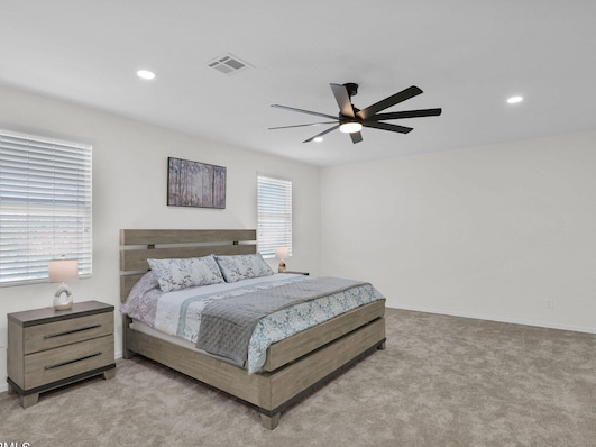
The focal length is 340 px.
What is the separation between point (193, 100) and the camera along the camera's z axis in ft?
10.8

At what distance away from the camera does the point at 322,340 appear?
2795 millimetres

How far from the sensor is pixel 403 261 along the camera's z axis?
18.6 feet

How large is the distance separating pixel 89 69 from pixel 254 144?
240cm

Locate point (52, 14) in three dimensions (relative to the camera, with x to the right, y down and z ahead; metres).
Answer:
(-1.40, -1.19, 2.01)

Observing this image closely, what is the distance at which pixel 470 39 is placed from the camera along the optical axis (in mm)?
2204

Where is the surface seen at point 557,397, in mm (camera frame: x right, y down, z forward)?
(2026, 1355, 2563)

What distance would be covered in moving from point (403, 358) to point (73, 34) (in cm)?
378

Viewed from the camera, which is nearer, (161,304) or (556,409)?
(556,409)

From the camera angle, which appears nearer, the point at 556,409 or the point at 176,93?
the point at 556,409

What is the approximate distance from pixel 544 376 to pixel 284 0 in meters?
3.58

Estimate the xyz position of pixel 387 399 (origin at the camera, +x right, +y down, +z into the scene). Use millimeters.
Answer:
(700, 1365, 2590)

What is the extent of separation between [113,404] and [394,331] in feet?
10.4

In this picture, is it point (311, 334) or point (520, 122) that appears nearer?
point (311, 334)

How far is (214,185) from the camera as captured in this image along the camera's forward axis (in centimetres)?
467

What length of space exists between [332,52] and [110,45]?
150 centimetres

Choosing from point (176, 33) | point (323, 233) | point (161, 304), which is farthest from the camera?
point (323, 233)

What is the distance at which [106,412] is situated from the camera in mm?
2490

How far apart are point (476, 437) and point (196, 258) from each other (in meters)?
3.08

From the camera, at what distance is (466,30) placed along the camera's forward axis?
83.0 inches

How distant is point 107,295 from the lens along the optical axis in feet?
11.8

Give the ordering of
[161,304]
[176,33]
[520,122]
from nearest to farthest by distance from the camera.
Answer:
[176,33]
[161,304]
[520,122]

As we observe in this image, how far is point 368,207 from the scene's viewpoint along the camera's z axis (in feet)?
19.9
